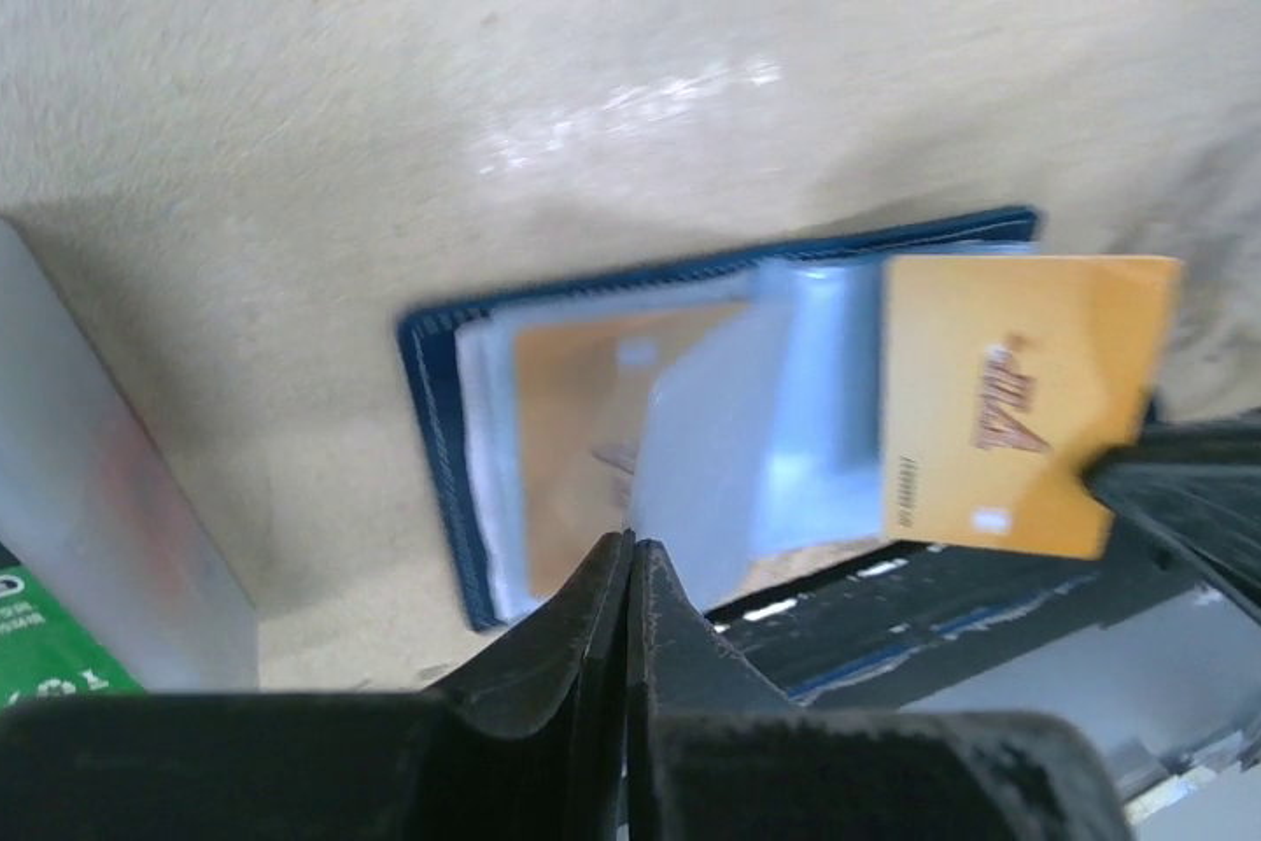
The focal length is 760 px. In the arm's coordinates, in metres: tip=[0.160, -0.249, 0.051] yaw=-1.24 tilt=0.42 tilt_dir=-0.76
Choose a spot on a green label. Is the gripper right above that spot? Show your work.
Green label: pixel (9, 649)
Where the gripper would land: (572, 425)
Offset right in the image ≈ -0.098 m
Offset up in the image ≈ 0.014 m (measured parallel to the ground, though from here the point appears below the landing spot)
Image right, in the arm's axes = (cos(yaw), sin(yaw)) = (cos(-1.24), sin(-1.24)) = (0.325, -0.946)
Image up, in the arm's axes = (-sin(yaw), cos(yaw)) = (0.946, 0.325)
Move = offset right * image right + offset up * image up = -0.098 * (0.325, -0.946) + 0.014 * (0.946, 0.325) = (-0.019, 0.097) m
New position = tip + move = (0.160, -0.249) + (-0.019, 0.097) = (0.141, -0.152) m
Distance to move = sqrt((-0.019)^2 + 0.097^2) = 0.099 m
Lined up (within 0.02 m)? 0.099 >= 0.02, so no
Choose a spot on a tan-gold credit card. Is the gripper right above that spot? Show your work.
Tan-gold credit card: pixel (1020, 333)
Where the gripper would land: (572, 425)
Offset right in the image ≈ 0.091 m
Offset up in the image ≈ 0.028 m
Image right, in the arm's axes = (cos(yaw), sin(yaw)) = (cos(-1.24), sin(-1.24)) = (0.325, -0.946)
Image up, in the arm's axes = (-sin(yaw), cos(yaw)) = (0.946, 0.325)
Move = offset right * image right + offset up * image up = 0.091 * (0.325, -0.946) + 0.028 * (0.946, 0.325) = (0.056, -0.077) m
New position = tip + move = (0.160, -0.249) + (0.056, -0.077) = (0.216, -0.326) m
Distance to move = sqrt(0.056^2 + (-0.077)^2) = 0.095 m
Lined up (within 0.02 m)? 0.095 >= 0.02, so no
